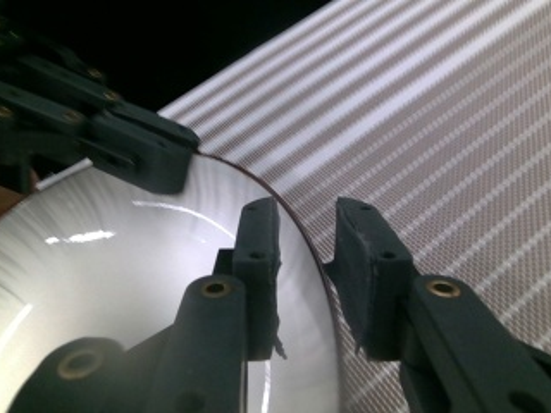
Distance from camera to the spot at pixel (37, 307): does it exceed 0.3 metres?
No
Distance of the spot at pixel (451, 355) from the lens? Answer in m.
About 0.053 metres
Which of the two, the spot at pixel (493, 131) or the spot at pixel (420, 384), is further from the camera?
The spot at pixel (493, 131)
From where the camera sits, does the spot at pixel (470, 131) lie nearer than the spot at pixel (49, 131)?
No
Please report the distance between the lens and the spot at pixel (512, 272). Answer in m.
About 0.142 metres
